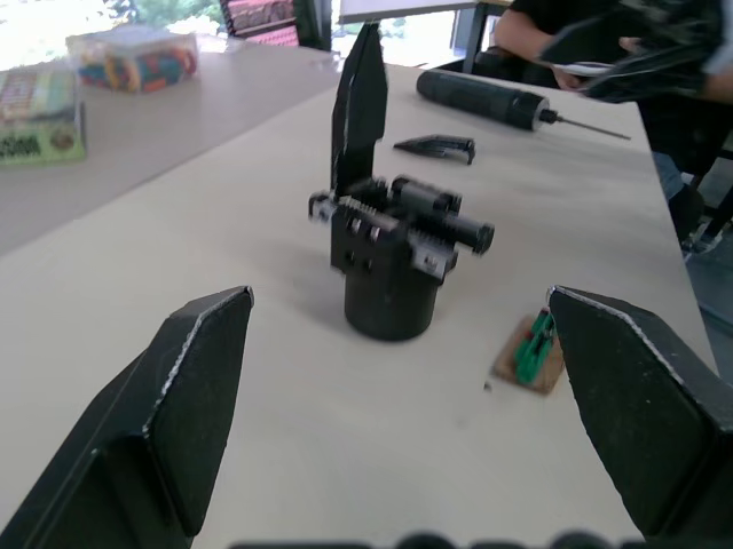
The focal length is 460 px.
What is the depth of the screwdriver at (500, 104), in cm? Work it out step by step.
Physical size ≈ 25.4 cm
Endpoints: (417, 83), (628, 136)
Apparent size = √((628 − 417)² + (136 − 83)²) = 218 px
Distance = focal length × physical size ÷ apparent size = 460 × 25.4 ÷ 218 = 53.6 cm
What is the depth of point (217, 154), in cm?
39.3
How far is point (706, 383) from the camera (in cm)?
6.3
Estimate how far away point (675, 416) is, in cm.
6.3
